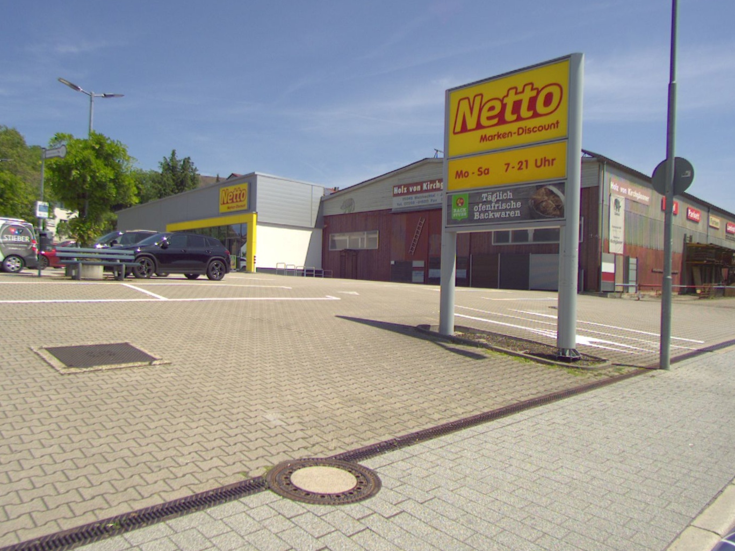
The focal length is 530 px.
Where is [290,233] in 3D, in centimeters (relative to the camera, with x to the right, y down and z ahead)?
(-580, -301, 3947)

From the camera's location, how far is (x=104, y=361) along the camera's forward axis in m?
5.62

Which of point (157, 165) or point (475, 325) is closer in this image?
point (475, 325)

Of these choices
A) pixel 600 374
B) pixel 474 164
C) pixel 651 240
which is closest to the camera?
pixel 600 374

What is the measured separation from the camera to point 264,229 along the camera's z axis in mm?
37738

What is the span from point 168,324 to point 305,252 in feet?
107

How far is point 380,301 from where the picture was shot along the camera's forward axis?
14378mm

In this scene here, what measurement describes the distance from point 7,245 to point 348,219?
2632 centimetres

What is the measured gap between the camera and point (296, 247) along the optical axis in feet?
131

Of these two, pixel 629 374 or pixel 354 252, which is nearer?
pixel 629 374

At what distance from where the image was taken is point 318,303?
491 inches

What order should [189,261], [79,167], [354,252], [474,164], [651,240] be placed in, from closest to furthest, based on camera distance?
1. [474,164]
2. [79,167]
3. [189,261]
4. [651,240]
5. [354,252]

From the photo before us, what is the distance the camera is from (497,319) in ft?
42.6

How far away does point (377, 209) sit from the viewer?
38028 mm

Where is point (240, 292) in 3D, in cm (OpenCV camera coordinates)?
(-306, 41, 1263)

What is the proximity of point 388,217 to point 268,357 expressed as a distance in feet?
102

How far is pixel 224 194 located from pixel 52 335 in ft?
113

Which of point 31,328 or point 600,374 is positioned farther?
point 600,374

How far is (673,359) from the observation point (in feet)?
32.0

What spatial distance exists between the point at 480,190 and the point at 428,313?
3650 mm

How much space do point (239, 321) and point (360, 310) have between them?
364 cm

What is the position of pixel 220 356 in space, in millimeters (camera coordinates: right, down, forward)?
(-1837, 979, 6510)

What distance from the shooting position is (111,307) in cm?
900
